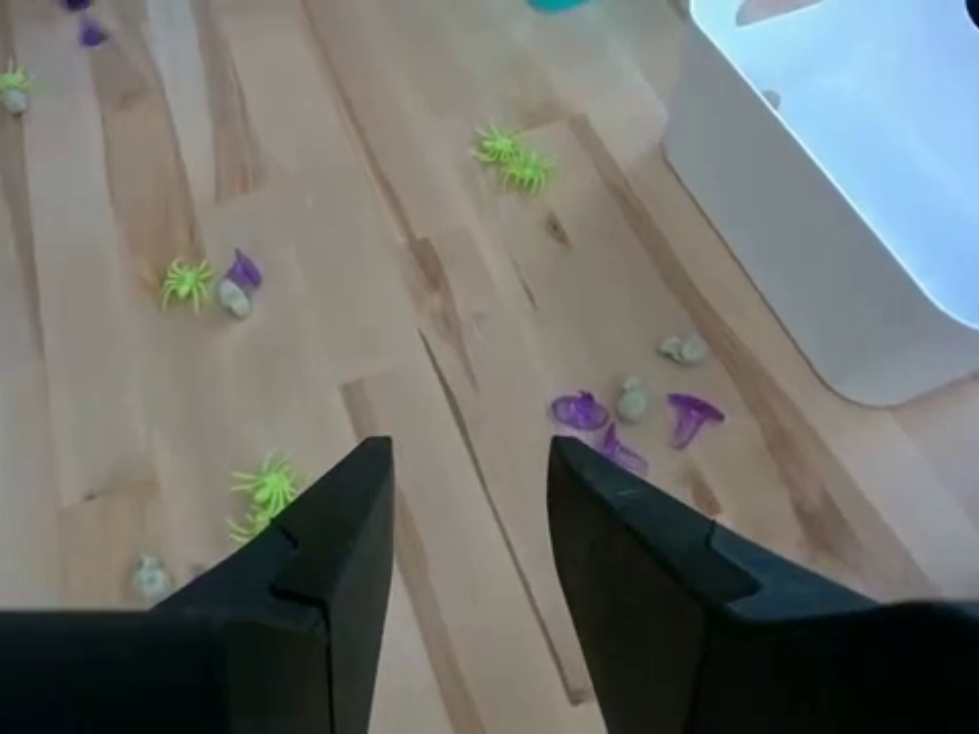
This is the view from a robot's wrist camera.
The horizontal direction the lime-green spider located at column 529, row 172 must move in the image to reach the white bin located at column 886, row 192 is right.
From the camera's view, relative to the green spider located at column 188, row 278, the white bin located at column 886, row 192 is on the right.
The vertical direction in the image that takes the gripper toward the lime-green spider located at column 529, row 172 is up.
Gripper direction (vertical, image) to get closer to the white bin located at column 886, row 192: up.
